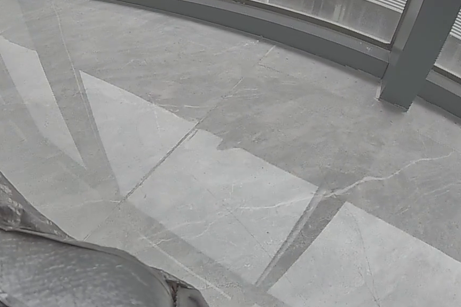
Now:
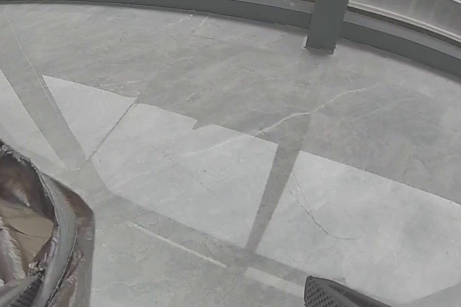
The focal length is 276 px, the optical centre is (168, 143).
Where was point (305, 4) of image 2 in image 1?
[382, 51]
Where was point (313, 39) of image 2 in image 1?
[389, 93]
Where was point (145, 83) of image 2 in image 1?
[204, 111]
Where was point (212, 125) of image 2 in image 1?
[280, 177]
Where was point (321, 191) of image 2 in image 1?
[390, 275]
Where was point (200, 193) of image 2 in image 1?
[260, 260]
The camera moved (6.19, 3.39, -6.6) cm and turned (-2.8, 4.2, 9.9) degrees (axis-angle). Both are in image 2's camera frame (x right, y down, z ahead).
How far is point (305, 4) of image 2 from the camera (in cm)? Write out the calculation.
In image 1: (382, 51)
Lens distortion: too large to triangulate
Estimated depth ~ 60.0 cm
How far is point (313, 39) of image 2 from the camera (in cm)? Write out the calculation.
In image 1: (389, 93)
Lens distortion: too large to triangulate
Estimated depth ~ 54.8 cm
